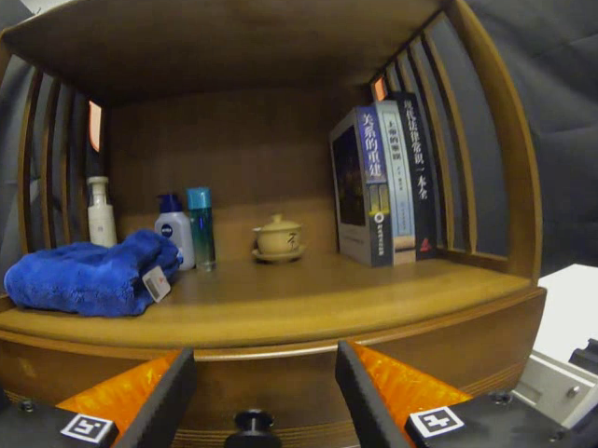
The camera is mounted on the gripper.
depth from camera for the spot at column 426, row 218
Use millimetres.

407

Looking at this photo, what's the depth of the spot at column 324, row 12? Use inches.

12.4

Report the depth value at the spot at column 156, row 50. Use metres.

0.353

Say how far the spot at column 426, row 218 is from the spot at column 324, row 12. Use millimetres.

357

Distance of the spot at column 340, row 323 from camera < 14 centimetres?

Nope.

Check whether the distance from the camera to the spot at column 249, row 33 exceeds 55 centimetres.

Nope.

